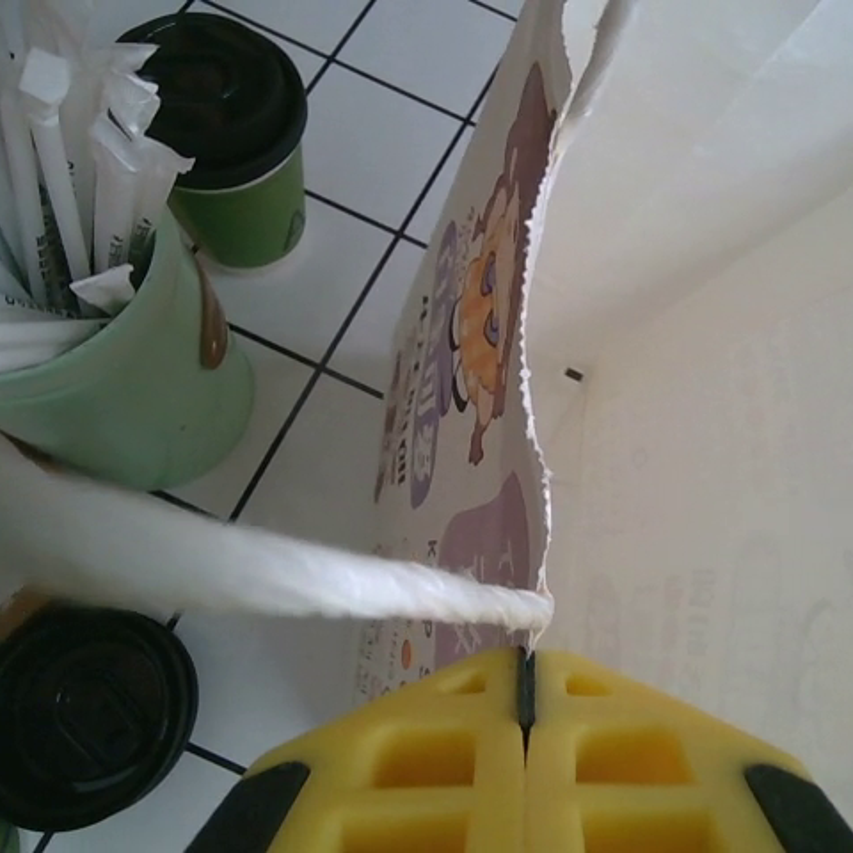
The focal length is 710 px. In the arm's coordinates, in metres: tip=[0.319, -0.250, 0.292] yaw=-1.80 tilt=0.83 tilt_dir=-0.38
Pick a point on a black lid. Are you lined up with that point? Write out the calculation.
Black lid: at (233, 102)
Going straight down, the gripper lands at: (435, 690)
Offset right in the picture: about -0.103 m
Offset up in the picture: about 0.240 m
Picture right, in the arm's axes = (cos(yaw), sin(yaw)) = (cos(-1.80), sin(-1.80)) = (-0.227, -0.974)
Picture up, in the arm's axes = (-sin(yaw), cos(yaw)) = (0.974, -0.227)
Move = offset right * picture right + offset up * picture up = -0.103 * (-0.227, -0.974) + 0.240 * (0.974, -0.227) = (0.257, 0.046) m
Target = tip + move = (0.319, -0.250) + (0.257, 0.046) = (0.576, -0.204) m
Length of the move = sqrt(0.257^2 + 0.046^2) = 0.261 m
Lined up (within 0.02 m)? 0.261 >= 0.02, so no
